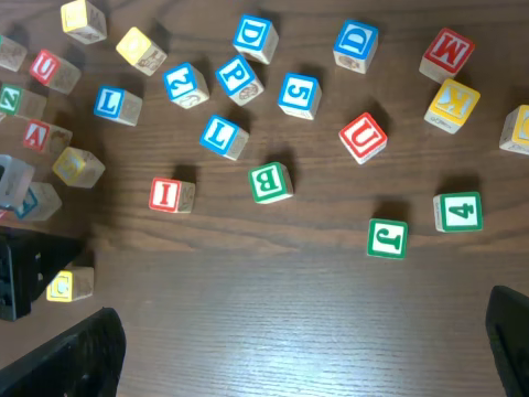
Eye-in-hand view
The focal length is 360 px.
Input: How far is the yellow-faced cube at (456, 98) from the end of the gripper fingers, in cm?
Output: 25.9 cm
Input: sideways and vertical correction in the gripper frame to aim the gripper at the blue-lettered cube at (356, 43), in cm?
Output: right: 5.3 cm / up: 6.4 cm
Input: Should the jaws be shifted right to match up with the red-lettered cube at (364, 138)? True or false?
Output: true
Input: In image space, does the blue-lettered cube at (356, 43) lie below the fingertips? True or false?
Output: false
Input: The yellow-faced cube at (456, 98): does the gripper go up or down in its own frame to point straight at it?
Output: up
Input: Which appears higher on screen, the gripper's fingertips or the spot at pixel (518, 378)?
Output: the gripper's fingertips
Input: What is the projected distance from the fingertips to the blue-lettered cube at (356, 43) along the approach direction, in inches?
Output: 10.3 in
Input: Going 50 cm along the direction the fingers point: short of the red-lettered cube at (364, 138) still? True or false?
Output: false
